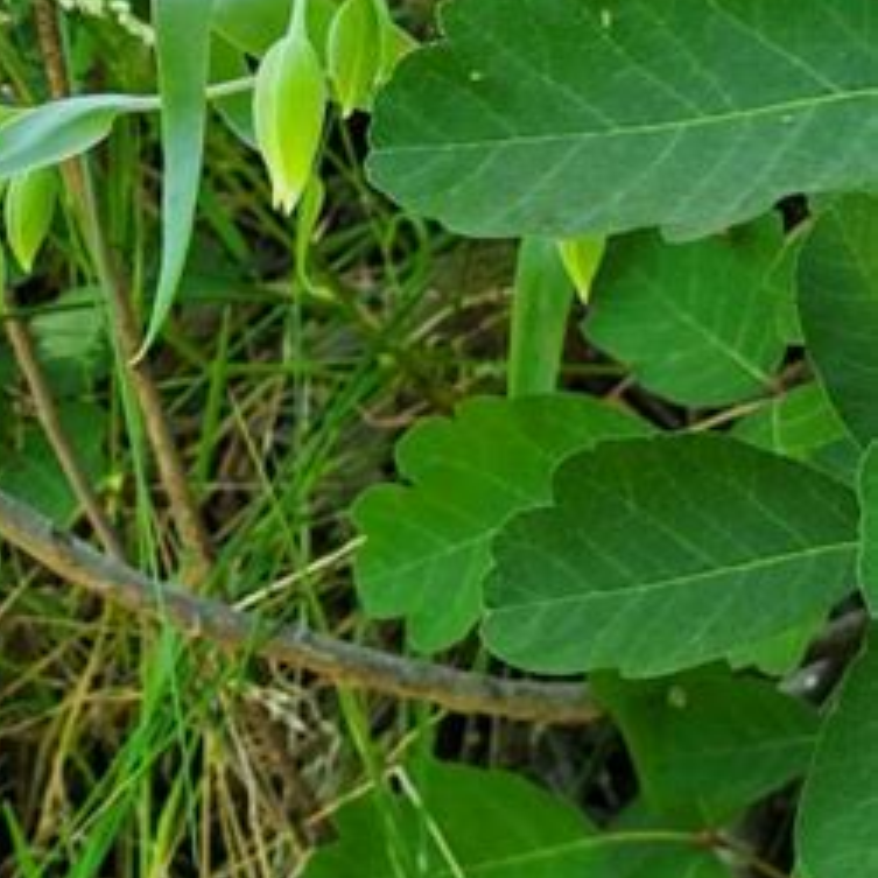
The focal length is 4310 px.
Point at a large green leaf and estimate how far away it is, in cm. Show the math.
Location: (666, 557)
Edges: (487, 599), (855, 512)
Size in the image = √((855 − 487)² + (599 − 512)²) = 378 px
Real size ≈ 4.5 cm
Depth = focal length × real size / size in the image = 4310 × 4.5 / 378 = 51.3 cm
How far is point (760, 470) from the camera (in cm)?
51.0
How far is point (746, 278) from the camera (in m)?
0.585
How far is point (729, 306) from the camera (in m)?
0.586
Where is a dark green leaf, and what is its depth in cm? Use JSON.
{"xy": [183, 75], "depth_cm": 42.5}
